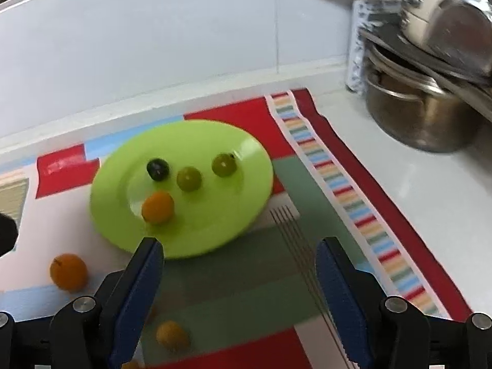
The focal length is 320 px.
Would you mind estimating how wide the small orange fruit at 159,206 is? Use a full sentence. Measured across, the small orange fruit at 159,206 comes to 3.8 centimetres.
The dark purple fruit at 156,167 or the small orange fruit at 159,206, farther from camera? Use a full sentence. Ranking the dark purple fruit at 156,167 and the small orange fruit at 159,206 by depth, the farther comes out as the dark purple fruit.
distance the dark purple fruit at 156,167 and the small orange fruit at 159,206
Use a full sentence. The distance separating the dark purple fruit at 156,167 and the small orange fruit at 159,206 is roughly 6.5 centimetres.
